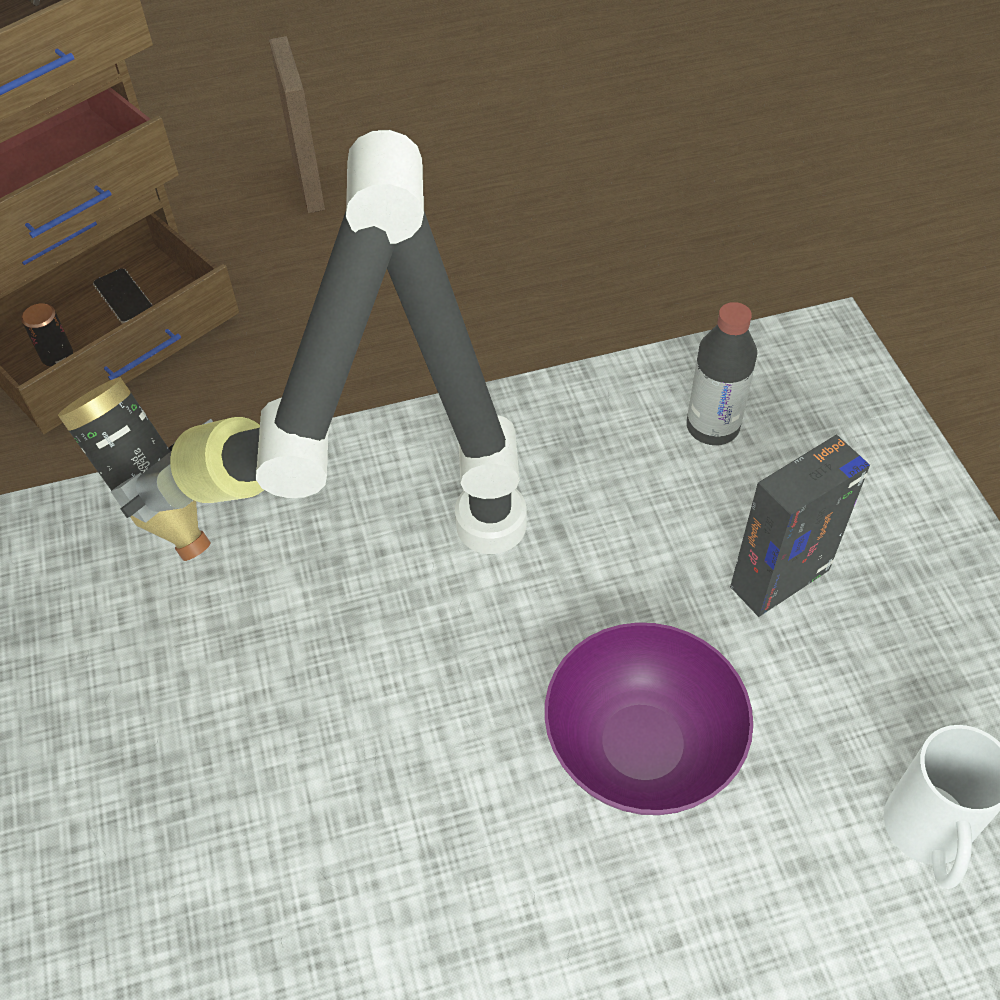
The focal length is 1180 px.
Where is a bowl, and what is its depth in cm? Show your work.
Position in the image: (648, 718)
Edges: (576, 646), (720, 790)
Size in pixels = √((720 - 576)² + (790 - 646)²) = 204 px
Physical size ≈ 16.9 cm
Depth = focal length · physical size / size in pixels = 1180 · 16.9 / 204 = 97.8 cm
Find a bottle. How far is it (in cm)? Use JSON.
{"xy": [129, 455], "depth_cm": 102.8}
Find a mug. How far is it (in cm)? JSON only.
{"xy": [937, 819], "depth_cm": 89.9}
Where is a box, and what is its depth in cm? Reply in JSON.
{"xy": [797, 524], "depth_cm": 98.8}
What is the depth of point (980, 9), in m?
3.118
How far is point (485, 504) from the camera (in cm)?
109.9
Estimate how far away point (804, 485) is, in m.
0.980
